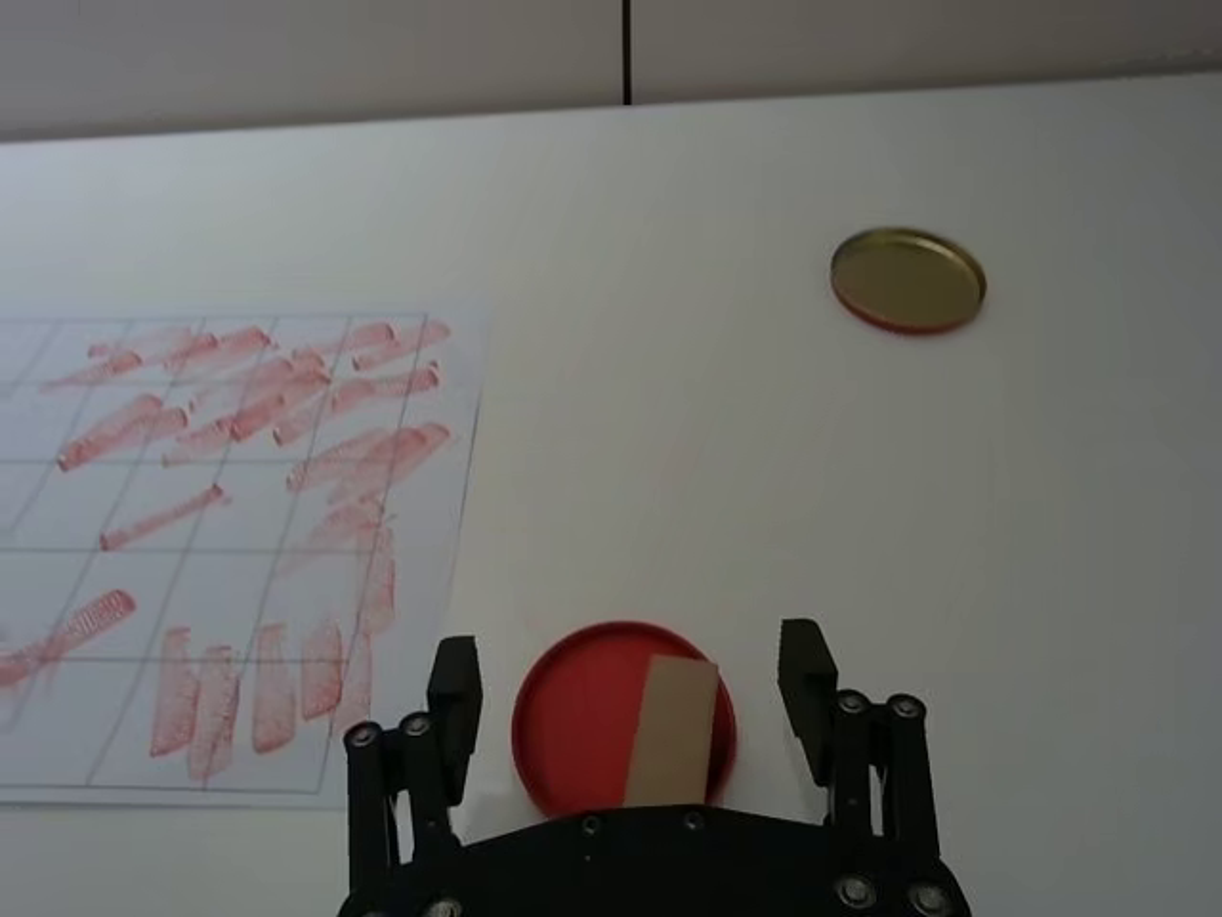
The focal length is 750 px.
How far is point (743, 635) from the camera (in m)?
0.242
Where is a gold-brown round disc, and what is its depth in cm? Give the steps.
Position in the image: (907, 281)
Opposite edges: (832, 266), (984, 296)
Apparent span = √((984 - 832)² + (296 - 266)²) = 155 px
Real span ≈ 6.6 cm
Distance from the camera = focal length × real span / apparent span = 750 × 6.6 / 155 = 31.9 cm
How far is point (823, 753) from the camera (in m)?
0.146
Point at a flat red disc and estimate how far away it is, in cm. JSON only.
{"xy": [575, 717], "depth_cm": 22.3}
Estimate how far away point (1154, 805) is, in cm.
21.0
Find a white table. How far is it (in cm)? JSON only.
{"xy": [631, 230], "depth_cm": 36.0}
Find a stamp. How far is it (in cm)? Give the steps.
Position in the image: (673, 730)
Opposite edges: (639, 729), (711, 738)
Apparent span = √((711 - 639)² + (738 - 729)²) = 73 px
Real span ≈ 1.8 cm
Distance from the camera = focal length × real span / apparent span = 750 × 1.8 / 73 = 18.5 cm
